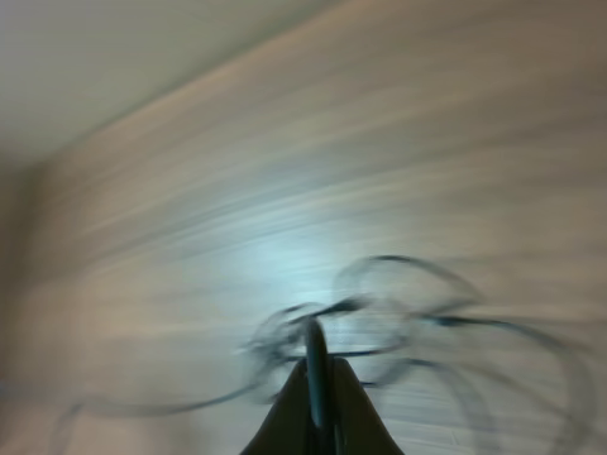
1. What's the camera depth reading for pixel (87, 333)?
66.1 centimeters.
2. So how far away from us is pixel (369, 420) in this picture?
6.4 centimeters.
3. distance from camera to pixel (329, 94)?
46.7 centimeters.
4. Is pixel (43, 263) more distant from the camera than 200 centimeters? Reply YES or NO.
NO.
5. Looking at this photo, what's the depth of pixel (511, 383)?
30.8 centimeters.
